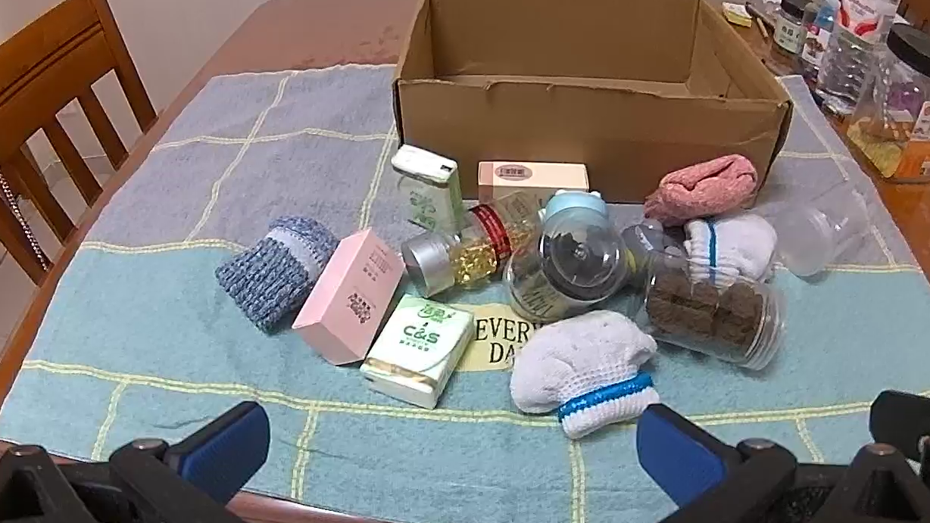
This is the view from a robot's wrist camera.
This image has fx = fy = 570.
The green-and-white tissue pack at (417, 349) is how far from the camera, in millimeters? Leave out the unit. 322
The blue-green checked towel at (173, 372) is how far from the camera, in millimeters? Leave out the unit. 338
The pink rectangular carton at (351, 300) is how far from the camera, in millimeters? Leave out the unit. 330
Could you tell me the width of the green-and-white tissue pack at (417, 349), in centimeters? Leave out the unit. 4.9
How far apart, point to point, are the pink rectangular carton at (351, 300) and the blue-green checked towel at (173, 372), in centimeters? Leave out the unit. 13.5
